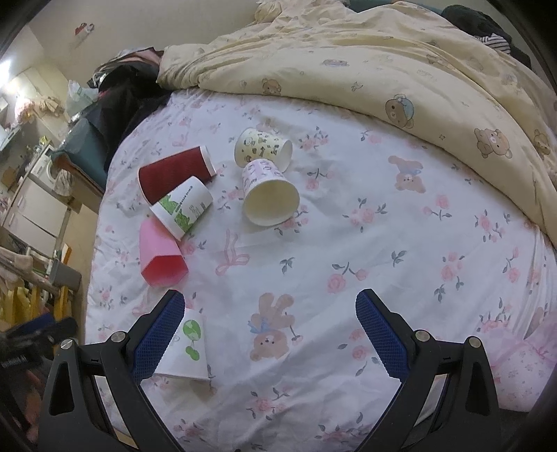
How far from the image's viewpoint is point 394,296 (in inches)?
7.38

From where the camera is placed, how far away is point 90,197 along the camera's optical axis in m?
0.715

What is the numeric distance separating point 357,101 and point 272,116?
17.1cm

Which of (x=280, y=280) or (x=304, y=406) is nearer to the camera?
(x=304, y=406)

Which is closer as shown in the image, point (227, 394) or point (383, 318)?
point (383, 318)

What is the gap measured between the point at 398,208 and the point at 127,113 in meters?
1.036

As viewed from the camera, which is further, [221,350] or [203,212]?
[203,212]

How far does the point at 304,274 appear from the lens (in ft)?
0.783

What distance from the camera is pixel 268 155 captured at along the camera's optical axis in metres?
0.291

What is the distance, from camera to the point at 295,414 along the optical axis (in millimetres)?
153

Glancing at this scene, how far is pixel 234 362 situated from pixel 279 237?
6.40 inches

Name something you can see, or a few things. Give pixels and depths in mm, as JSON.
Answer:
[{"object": "white patterned cup", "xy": [268, 194], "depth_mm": 245}, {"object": "cream patterned cup", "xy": [264, 148], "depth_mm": 291}, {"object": "pink cup", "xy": [158, 251], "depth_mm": 246}, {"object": "dark red cup", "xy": [173, 173], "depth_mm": 319}, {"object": "cream bear-print duvet", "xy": [383, 70], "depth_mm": 263}, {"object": "floral bedsheet", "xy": [348, 243], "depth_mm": 237}]

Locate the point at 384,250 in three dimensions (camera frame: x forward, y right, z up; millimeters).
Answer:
(215, 128, -22)

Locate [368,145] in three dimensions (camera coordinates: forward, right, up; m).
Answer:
(0.280, 0.148, 0.129)

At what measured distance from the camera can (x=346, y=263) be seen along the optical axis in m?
0.227

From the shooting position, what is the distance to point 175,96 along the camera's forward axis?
0.709 metres

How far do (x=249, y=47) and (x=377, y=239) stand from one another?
28.46 inches

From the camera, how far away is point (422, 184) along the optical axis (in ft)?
0.741
